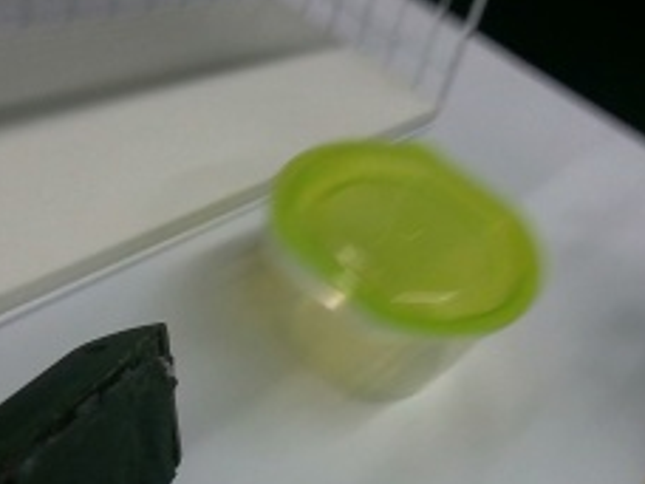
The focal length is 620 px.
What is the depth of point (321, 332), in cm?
25.0
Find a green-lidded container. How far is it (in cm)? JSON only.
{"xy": [403, 256], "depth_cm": 22.7}
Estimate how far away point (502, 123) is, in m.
0.454
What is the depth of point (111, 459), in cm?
7.3
